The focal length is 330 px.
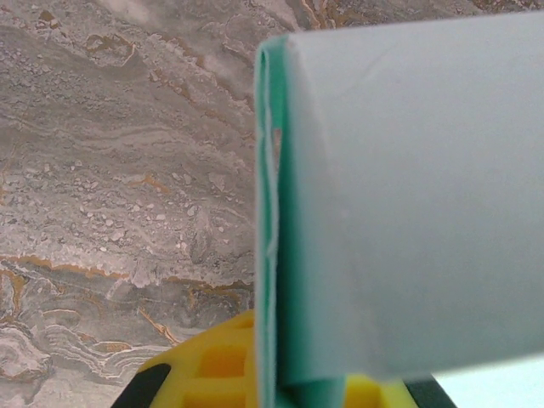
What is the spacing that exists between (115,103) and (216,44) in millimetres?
62

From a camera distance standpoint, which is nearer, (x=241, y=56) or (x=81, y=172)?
(x=81, y=172)

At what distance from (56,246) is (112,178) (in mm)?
42

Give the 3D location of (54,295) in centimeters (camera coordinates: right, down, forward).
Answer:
(-10.7, 4.4, 16.0)

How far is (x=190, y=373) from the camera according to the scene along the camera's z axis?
60 millimetres

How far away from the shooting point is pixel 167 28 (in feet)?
0.569

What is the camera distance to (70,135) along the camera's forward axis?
161 mm

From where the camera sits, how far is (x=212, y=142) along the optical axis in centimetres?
17.9

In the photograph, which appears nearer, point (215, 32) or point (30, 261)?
point (30, 261)

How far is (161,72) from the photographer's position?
17.3cm

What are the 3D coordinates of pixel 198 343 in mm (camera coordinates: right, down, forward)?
(-16, 30, 70)

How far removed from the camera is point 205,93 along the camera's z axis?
0.179 meters

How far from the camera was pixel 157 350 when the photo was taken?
0.564 feet

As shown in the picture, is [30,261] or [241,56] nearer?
[30,261]

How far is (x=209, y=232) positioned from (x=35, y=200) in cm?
8.4

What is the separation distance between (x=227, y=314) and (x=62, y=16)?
0.172 meters

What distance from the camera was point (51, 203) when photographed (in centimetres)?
15.9

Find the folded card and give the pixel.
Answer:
(409,195)
